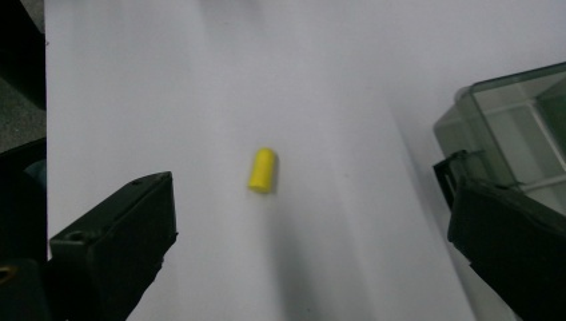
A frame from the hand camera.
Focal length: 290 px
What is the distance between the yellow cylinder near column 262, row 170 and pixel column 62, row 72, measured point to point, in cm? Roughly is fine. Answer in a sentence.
A straight line from the yellow cylinder near column 262, row 170 to pixel column 62, row 72 would be 16 cm long.
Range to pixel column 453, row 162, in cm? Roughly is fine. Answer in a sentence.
The estimated depth of pixel column 453, row 162 from the camera is 14 cm.
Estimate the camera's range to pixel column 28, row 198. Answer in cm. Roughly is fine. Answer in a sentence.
In camera coordinates, pixel column 28, row 198 has a depth of 23 cm.
